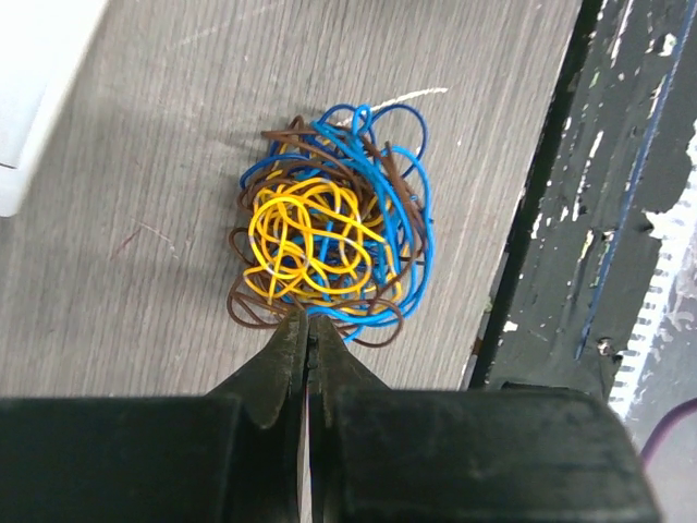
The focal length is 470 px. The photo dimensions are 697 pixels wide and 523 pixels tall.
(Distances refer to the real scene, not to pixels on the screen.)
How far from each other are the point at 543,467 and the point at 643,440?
383mm

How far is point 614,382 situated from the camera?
315mm

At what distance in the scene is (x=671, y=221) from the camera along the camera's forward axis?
0.303 meters

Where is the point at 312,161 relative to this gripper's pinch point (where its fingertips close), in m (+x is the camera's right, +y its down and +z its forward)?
(0.000, -0.056, 0.025)

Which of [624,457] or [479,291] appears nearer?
[624,457]

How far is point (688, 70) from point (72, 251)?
0.335 m

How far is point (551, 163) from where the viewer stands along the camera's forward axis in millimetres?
261

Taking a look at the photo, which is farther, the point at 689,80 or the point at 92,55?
the point at 689,80

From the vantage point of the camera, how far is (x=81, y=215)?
17.1 centimetres

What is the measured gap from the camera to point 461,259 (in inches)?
9.77

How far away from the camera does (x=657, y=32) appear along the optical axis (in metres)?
0.266

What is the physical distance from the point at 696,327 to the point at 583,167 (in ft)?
0.529

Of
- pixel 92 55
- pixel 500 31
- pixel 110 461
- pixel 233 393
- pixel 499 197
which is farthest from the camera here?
pixel 499 197

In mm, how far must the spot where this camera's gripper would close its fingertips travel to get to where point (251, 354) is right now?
74

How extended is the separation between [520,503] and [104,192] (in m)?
0.180

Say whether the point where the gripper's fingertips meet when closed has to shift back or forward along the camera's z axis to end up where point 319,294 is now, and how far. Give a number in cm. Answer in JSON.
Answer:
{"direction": "forward", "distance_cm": 2.6}

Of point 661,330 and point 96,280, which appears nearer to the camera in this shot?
point 96,280

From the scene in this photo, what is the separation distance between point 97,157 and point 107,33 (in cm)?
4.4

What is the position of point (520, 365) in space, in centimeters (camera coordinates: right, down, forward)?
(9.9, 6.1, 28.1)

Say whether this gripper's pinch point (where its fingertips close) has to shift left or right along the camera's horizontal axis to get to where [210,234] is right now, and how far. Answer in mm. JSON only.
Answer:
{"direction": "left", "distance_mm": 44}

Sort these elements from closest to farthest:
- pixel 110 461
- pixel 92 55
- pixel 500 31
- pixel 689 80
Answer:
pixel 110 461, pixel 92 55, pixel 500 31, pixel 689 80

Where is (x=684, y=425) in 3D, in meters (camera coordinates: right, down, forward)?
(0.246, 0.120, 0.361)

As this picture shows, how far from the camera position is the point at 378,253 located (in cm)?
17.8

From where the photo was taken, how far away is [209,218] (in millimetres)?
191

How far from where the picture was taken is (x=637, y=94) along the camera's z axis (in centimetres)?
27.1

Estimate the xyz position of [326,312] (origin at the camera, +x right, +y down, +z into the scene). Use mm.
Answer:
(-9, 18, 172)

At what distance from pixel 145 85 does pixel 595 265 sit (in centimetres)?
25.9
